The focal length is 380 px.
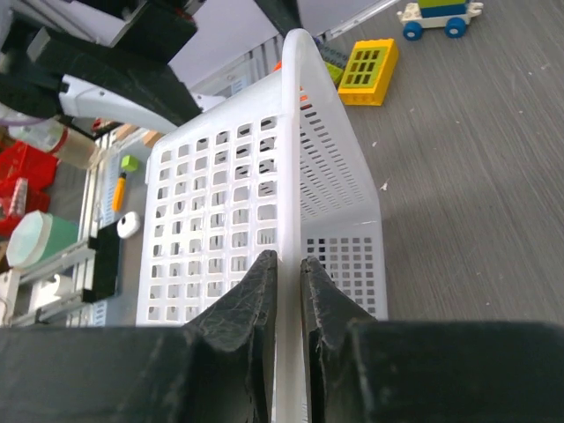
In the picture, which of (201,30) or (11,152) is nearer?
(201,30)

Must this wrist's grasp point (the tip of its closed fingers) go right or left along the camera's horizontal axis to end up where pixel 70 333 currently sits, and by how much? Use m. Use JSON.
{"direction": "left", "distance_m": 0.022}

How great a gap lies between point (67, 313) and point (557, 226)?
859mm

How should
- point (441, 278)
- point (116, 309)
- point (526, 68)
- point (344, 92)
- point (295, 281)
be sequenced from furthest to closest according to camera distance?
point (116, 309) > point (344, 92) > point (526, 68) > point (441, 278) > point (295, 281)

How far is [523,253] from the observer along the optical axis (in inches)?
15.77

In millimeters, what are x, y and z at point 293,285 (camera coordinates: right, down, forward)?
(4, 27, 139)

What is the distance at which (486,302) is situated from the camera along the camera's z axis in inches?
15.88

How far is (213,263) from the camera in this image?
6.78 inches

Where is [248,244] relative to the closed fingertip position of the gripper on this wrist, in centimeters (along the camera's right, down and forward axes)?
(-1.7, -0.6, 1.2)

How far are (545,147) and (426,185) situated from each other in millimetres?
137

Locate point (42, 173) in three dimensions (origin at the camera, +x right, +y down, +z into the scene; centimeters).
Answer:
(-169.3, -27.1, 275.5)

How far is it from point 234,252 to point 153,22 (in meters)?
0.182

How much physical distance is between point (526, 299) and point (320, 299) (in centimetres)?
38.6

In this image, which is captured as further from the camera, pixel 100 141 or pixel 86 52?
pixel 100 141

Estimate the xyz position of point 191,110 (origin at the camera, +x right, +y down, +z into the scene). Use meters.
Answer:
(-0.066, -0.074, 0.285)

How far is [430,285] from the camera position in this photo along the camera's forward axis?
1.449ft

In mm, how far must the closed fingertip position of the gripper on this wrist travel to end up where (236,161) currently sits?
54

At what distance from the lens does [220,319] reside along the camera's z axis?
0.273ft

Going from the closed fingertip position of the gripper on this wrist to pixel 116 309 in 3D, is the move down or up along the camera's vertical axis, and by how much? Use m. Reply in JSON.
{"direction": "down", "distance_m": 0.165}

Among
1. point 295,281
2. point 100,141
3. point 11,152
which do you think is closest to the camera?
point 295,281

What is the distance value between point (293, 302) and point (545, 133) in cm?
44.2

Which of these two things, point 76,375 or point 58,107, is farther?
point 58,107

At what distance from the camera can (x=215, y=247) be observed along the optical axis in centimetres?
17.4

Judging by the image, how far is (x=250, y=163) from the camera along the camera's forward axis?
169 millimetres

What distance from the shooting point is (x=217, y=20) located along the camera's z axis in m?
0.722

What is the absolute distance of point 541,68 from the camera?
46.0cm

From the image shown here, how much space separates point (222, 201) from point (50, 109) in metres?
0.388
